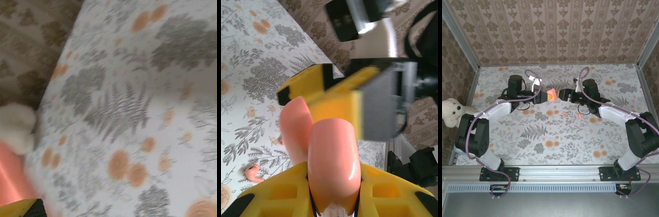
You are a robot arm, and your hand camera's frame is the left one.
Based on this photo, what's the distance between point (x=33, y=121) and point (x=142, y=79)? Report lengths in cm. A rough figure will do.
32 centimeters
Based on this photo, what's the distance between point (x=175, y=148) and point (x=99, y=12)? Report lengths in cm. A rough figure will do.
40 centimeters
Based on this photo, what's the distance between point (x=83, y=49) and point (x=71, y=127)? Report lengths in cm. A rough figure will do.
18 centimeters
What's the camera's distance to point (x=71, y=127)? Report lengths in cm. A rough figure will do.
50 centimeters
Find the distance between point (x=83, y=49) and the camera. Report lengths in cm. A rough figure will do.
58 centimeters
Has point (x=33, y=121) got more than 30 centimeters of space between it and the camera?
Yes
